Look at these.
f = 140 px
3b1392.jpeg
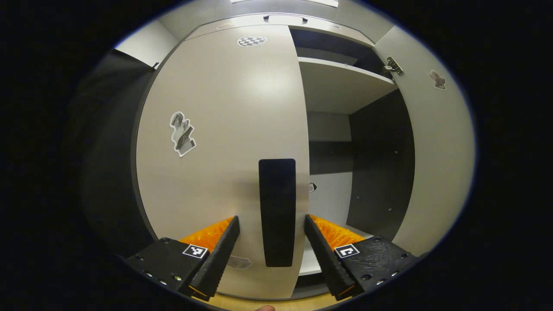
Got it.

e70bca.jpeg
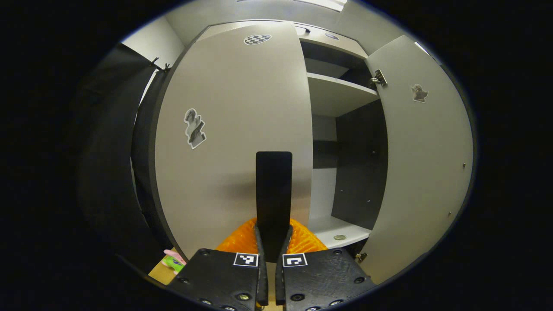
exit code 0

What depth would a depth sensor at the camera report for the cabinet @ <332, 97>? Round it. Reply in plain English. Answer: The depth is 31 cm.
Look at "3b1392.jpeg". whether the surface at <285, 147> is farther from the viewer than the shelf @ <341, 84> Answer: no
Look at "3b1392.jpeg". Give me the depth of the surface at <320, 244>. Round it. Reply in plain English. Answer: 8 cm, roughly.
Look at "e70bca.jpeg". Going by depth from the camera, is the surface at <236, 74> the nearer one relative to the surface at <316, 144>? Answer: yes
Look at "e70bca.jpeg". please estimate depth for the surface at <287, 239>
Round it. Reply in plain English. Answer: 9 cm.
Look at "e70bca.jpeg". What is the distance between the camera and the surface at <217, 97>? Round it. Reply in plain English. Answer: It's roughly 17 cm from the lens.
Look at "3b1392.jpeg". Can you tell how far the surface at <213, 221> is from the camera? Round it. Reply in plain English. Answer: The surface at <213, 221> sits about 13 cm away.
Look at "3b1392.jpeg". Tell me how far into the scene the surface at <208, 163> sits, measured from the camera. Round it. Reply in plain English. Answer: I'd say 13 cm.
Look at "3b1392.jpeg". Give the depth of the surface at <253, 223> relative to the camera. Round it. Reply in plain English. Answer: It's roughly 13 cm from the lens.
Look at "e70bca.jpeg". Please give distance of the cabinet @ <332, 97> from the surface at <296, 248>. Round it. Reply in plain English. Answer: About 37 cm.
